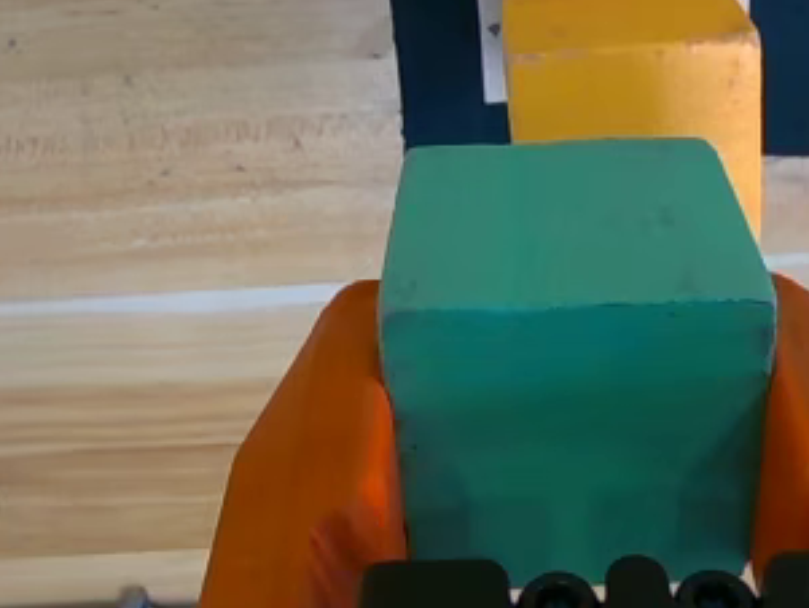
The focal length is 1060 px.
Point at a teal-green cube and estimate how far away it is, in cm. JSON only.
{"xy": [576, 313], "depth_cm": 10.7}
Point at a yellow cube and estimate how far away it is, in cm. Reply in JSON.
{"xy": [649, 52], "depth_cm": 16.4}
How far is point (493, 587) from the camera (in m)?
0.078
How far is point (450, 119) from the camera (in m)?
0.254
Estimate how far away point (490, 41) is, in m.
0.245
